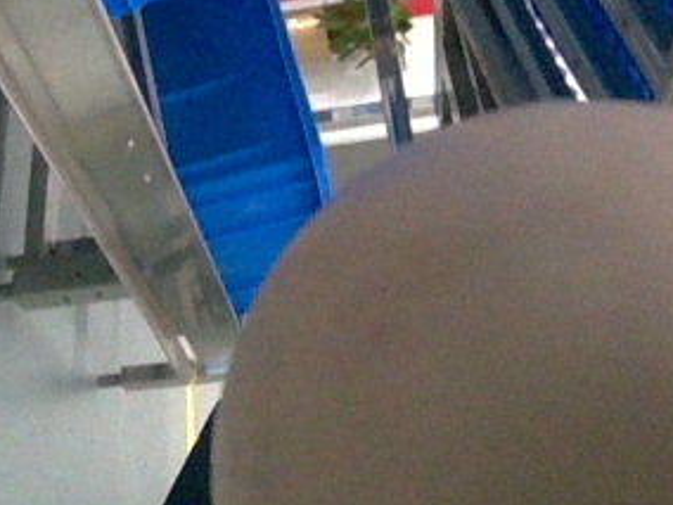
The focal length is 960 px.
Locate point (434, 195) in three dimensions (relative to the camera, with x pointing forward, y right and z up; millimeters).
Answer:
(80, 8, 5)

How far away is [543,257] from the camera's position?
7.4cm

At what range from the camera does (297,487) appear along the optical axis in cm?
7.7

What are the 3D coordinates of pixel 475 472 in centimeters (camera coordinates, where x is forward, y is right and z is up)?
(7.1, 1.0, -1.6)

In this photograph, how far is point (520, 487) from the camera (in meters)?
0.070

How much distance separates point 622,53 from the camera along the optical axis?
1107mm

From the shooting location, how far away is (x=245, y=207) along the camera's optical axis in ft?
3.339

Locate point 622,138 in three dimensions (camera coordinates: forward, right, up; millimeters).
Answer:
(80, 23, 9)

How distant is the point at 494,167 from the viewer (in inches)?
3.15

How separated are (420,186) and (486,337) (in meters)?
0.015

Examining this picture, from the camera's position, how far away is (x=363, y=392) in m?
0.075

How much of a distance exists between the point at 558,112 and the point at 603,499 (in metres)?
0.033

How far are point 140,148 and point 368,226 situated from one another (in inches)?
28.52

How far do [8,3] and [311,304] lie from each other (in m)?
0.561

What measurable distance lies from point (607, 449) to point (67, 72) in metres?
0.631

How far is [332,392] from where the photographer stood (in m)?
0.077

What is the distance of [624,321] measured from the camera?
0.235 ft

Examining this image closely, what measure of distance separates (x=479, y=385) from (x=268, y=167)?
2.972 ft
